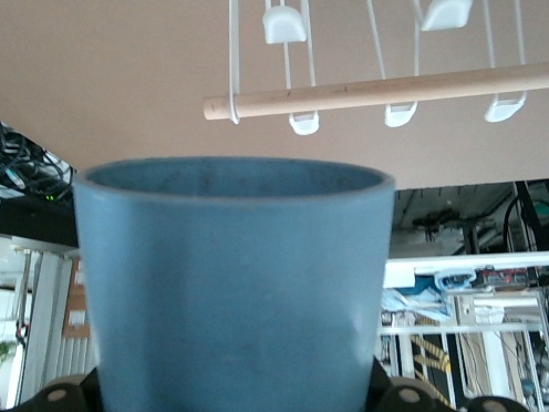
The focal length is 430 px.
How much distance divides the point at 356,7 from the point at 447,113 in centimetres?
27.1

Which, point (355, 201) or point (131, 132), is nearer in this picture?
point (355, 201)

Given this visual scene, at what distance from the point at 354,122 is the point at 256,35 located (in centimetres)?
23.9

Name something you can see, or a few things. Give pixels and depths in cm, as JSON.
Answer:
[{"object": "white prongs", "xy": [283, 23], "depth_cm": 20.3}, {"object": "wooden rod", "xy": [412, 90], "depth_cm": 23.7}]

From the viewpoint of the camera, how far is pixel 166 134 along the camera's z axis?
66.6 centimetres

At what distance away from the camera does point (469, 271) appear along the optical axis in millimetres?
2089

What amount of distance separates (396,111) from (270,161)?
19.0 cm

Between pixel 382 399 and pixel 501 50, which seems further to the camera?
pixel 501 50

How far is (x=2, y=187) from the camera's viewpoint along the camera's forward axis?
74.8cm

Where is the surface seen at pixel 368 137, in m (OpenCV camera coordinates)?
(0.150, -0.110, 0.688)

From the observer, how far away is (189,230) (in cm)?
7.8

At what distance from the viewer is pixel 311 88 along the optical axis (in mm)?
246

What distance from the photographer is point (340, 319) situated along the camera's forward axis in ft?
0.297

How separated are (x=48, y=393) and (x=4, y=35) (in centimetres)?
46.4

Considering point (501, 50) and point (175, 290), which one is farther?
point (501, 50)

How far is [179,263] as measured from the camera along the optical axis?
0.260ft

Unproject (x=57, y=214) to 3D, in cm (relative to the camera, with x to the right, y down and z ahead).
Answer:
(-44.4, 1.7, 87.0)

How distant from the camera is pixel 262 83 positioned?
540 mm
